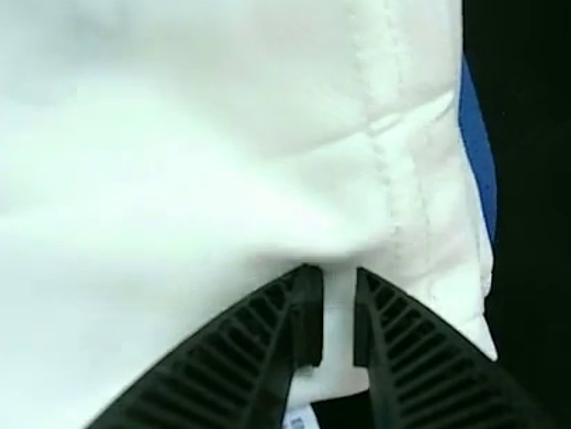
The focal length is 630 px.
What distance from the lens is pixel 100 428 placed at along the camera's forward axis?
0.092m

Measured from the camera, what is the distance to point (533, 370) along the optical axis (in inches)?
7.83

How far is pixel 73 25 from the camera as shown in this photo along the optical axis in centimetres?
14.1

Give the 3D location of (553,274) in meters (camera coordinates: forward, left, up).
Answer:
(0.195, -0.084, -0.019)

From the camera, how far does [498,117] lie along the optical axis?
190 mm

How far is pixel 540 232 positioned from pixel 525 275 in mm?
14

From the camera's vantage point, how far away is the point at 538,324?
19.7cm

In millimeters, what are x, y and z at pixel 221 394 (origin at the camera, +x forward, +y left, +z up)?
(98, 9, -27)

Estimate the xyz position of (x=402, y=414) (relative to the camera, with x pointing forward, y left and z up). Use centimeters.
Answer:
(9.2, -1.7, -2.9)

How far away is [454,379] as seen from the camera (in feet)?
0.318

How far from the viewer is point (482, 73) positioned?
0.188m

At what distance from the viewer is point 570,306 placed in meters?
0.196

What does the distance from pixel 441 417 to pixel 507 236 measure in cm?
11.5

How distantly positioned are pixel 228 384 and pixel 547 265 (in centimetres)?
13.2

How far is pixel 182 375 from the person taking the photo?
0.101m
